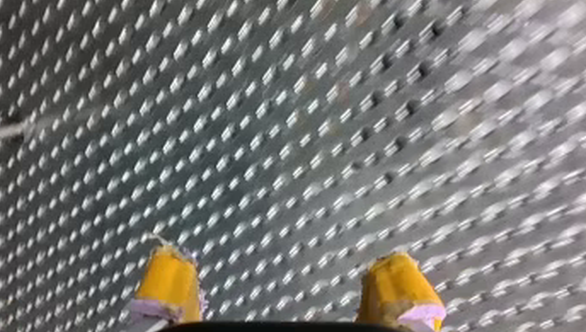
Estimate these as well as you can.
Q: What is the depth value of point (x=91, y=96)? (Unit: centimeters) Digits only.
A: 34.4
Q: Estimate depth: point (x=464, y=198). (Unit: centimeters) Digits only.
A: 28.4
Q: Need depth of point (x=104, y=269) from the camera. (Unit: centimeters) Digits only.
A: 37.9
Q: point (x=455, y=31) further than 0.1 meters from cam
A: Yes.
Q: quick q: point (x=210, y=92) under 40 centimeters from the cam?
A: Yes.
